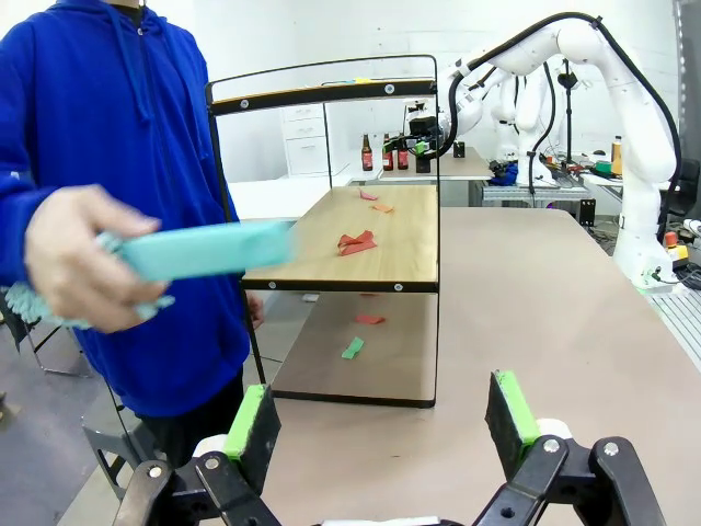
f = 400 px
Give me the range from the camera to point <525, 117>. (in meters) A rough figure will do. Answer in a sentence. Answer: The estimated depth of point <525, 117> from the camera is 2.00 meters.
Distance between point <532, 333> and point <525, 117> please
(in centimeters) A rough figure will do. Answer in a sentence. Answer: A straight line from point <532, 333> to point <525, 117> would be 189 centimeters long.
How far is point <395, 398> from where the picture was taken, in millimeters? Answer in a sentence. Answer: From the viewpoint of this photo, point <395, 398> is 437 millimeters away.
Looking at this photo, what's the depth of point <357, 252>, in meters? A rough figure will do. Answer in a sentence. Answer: Along the camera's viewing axis, point <357, 252> is 0.44 meters out.
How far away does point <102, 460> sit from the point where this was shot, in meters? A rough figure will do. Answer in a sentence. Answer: The distance from the camera to point <102, 460> is 1.06 meters.
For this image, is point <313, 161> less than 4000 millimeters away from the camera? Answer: Yes.
